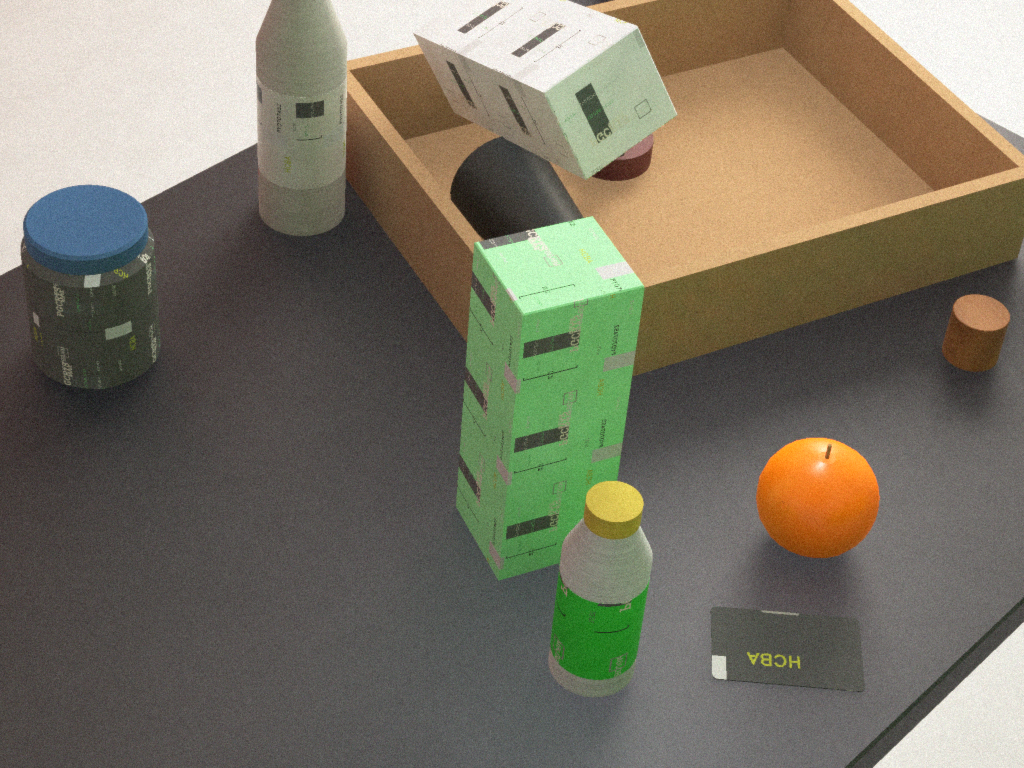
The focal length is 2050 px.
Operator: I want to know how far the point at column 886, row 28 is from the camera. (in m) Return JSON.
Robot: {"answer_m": 2.91}
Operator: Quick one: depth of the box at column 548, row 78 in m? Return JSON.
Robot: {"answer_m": 1.27}
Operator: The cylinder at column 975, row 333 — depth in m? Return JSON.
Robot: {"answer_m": 1.34}
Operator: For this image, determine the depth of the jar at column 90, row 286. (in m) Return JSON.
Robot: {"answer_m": 1.23}
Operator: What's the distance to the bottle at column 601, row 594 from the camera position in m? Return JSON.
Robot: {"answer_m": 1.08}
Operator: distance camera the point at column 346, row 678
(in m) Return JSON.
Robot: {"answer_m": 1.13}
